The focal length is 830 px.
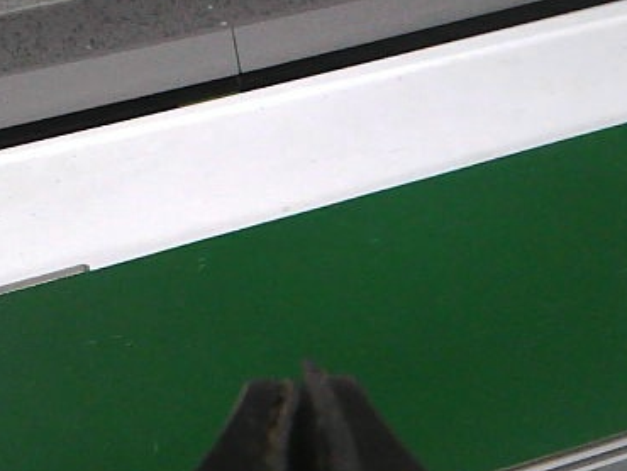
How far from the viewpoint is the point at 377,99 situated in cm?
55.2

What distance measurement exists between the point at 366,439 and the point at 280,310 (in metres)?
0.26

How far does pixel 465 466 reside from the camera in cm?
30.6

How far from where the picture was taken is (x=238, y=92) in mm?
575

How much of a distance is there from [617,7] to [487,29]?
9.1 centimetres

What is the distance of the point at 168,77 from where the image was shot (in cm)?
55.4

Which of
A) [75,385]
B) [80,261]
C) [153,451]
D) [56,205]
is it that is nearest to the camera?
[153,451]

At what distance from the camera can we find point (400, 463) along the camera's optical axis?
91 millimetres

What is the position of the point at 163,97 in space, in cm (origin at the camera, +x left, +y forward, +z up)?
(10.2, 56.6, 9.4)

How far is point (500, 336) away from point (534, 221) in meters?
0.07

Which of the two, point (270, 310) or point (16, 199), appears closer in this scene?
point (270, 310)

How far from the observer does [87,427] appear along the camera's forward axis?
1.083ft

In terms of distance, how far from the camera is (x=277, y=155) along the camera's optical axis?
52.4 cm

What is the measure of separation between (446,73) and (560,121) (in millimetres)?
84

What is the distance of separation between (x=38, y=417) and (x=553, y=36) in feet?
1.39

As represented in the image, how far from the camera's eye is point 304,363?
1.100 feet

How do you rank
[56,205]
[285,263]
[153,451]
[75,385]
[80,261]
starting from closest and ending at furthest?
[153,451], [75,385], [285,263], [80,261], [56,205]

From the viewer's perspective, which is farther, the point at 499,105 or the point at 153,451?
the point at 499,105

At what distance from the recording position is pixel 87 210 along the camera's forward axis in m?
0.51

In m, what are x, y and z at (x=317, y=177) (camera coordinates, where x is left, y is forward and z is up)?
(-0.003, 0.508, 0.036)

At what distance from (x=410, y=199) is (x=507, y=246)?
0.169 ft

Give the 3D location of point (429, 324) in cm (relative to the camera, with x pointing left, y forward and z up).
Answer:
(-4.8, 34.8, -3.7)

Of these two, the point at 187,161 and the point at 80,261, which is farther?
the point at 187,161
